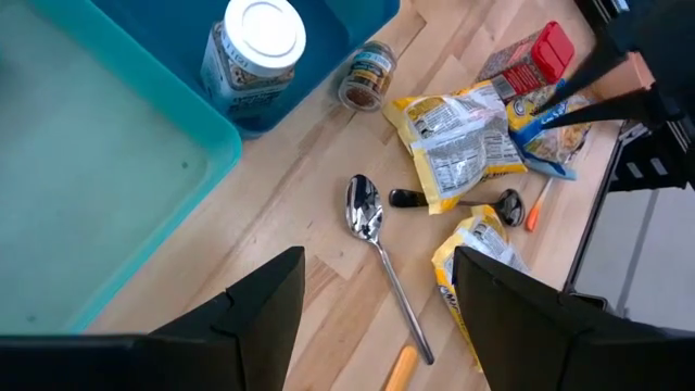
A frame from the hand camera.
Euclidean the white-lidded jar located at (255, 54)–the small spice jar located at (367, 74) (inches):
5.5
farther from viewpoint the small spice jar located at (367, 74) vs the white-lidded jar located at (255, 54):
small spice jar
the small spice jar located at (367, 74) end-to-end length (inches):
2.5
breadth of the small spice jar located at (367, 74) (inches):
1.5
